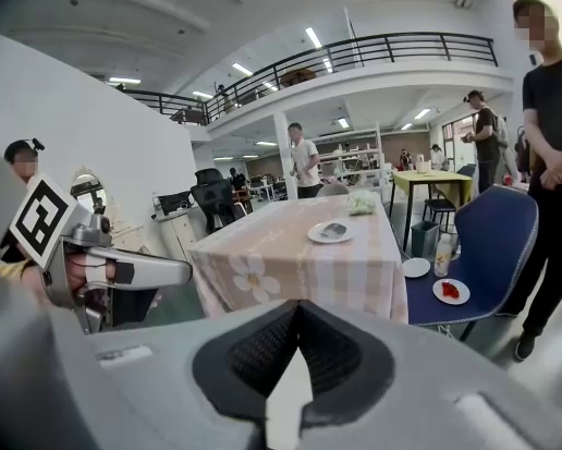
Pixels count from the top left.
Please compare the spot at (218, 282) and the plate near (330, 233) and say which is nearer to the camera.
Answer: The plate near (330, 233) is nearer the lens.
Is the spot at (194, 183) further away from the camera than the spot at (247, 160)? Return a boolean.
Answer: False
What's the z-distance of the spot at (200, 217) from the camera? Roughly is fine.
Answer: Somewhere near 219 centimeters.
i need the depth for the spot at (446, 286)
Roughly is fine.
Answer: 44 centimeters.
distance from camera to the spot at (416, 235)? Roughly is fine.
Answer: About 123 centimeters from the camera.
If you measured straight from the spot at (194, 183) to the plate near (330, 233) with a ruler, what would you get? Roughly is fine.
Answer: About 267 centimeters, straight-line.
